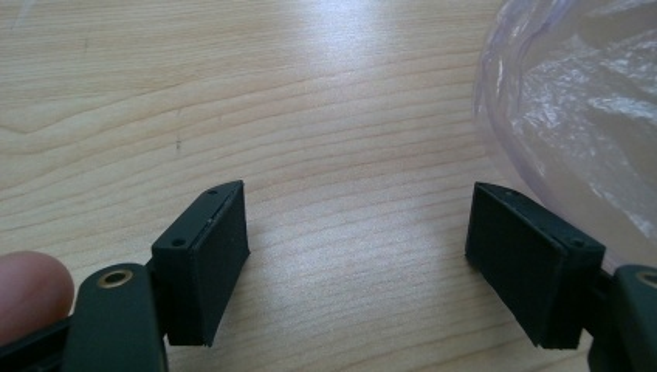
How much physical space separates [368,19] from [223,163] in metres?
0.102

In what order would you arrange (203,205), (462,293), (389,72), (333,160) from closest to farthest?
(203,205), (462,293), (333,160), (389,72)

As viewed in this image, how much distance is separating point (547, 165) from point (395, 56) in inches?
3.05

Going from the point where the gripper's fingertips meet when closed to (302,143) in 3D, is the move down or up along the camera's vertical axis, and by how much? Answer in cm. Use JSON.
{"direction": "up", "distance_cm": 2.3}

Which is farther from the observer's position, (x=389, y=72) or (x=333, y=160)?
(x=389, y=72)

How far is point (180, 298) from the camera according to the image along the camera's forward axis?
64mm

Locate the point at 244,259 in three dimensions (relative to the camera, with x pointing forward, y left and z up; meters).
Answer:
(0.102, 0.026, -0.022)

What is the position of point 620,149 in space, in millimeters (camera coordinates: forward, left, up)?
(110, -96, 12)

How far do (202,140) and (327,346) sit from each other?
0.276ft

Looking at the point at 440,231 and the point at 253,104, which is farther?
the point at 253,104

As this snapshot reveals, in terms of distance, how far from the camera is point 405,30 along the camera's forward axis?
0.160 m

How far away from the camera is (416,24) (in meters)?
0.163

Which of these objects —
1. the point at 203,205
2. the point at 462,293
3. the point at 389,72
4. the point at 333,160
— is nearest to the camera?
the point at 203,205

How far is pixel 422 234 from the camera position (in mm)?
109

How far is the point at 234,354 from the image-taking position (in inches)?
3.62

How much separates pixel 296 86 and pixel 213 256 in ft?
0.296

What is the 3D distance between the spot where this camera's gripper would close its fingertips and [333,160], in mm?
20

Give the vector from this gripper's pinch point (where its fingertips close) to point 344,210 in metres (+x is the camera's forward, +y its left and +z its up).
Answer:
(-0.001, 0.004, -0.001)

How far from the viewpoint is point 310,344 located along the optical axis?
0.093 meters

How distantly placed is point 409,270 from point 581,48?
130 mm

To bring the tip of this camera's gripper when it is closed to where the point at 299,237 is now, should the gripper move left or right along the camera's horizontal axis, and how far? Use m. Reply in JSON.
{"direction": "left", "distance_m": 0.019}

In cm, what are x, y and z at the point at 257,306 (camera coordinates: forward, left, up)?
(9.8, 2.1, -3.5)

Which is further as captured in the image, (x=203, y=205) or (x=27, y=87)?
(x=27, y=87)

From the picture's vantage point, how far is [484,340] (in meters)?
0.094

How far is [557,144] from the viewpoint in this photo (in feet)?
0.373

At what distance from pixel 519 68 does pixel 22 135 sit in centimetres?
19.8

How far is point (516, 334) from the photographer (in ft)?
0.310
